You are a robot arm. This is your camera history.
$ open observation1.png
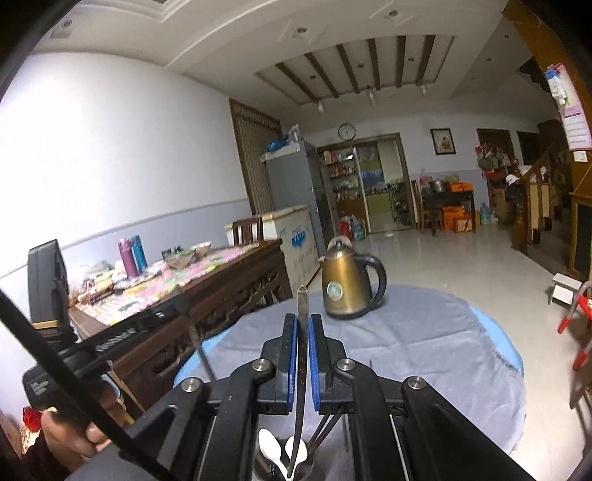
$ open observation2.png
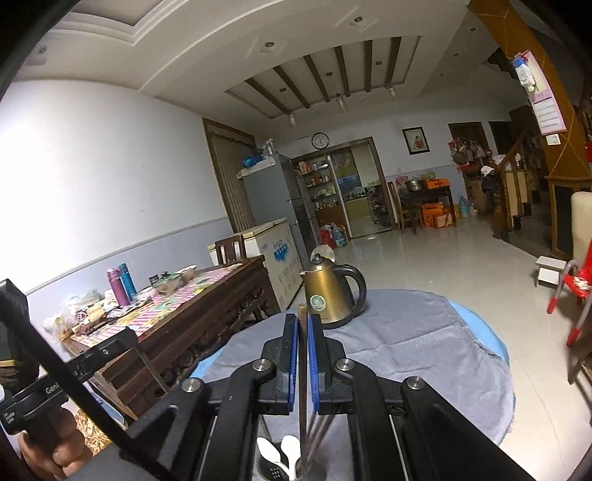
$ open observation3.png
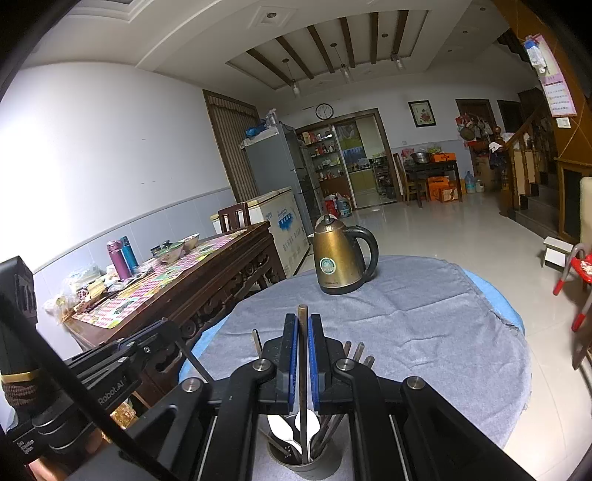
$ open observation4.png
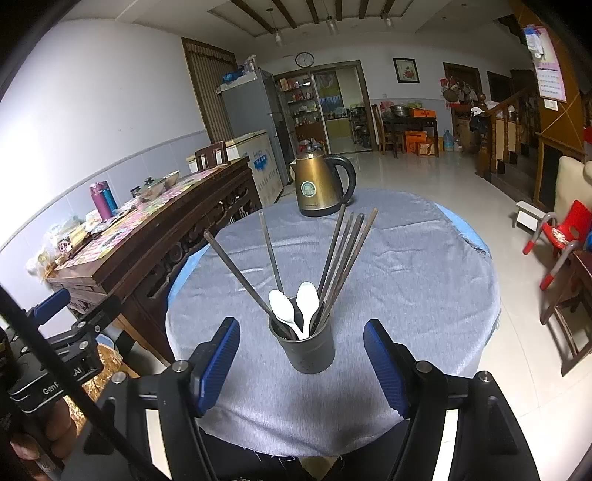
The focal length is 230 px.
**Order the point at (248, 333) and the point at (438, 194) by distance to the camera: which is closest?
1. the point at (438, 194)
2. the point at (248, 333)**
2

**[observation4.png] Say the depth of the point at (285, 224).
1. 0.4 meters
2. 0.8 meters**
2

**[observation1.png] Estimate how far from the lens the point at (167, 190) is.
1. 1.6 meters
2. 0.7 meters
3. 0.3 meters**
1

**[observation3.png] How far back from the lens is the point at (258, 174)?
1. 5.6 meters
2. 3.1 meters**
2

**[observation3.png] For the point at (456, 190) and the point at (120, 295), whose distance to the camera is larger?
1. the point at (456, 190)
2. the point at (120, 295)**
1

